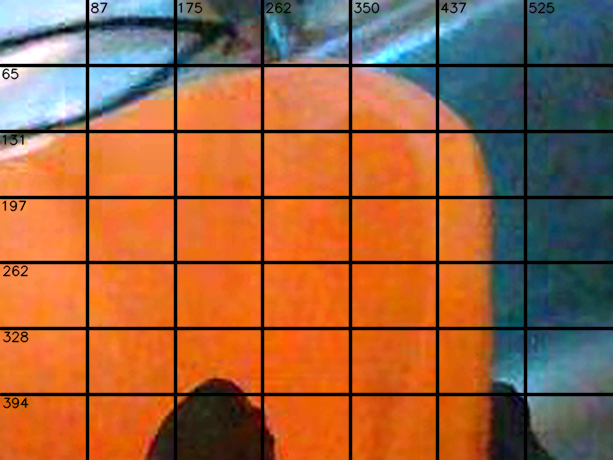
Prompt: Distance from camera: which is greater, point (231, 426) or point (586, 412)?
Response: point (586, 412)

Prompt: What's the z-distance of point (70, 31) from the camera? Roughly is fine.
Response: roughly 40 centimeters

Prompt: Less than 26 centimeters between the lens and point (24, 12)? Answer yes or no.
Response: no

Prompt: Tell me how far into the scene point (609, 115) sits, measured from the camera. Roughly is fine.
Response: roughly 37 centimeters

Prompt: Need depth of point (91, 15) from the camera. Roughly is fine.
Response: roughly 40 centimeters

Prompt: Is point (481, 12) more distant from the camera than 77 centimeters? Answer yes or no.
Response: no

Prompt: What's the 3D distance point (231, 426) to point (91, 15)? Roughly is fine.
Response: roughly 34 centimeters

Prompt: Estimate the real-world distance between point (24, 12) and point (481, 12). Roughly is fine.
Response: roughly 19 centimeters

